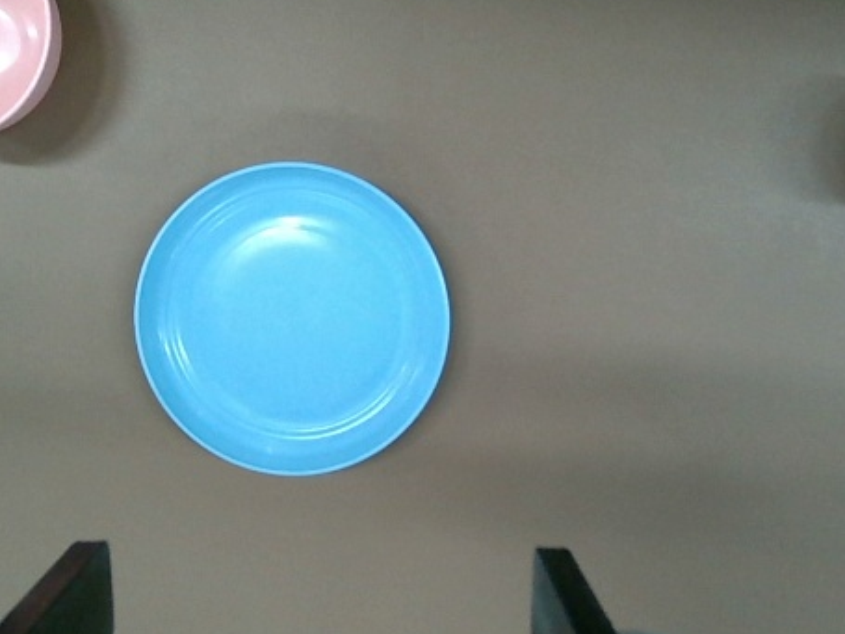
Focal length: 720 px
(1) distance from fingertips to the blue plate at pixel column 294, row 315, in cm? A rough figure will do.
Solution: 31 cm.
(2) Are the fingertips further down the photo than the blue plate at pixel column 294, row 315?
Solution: Yes.
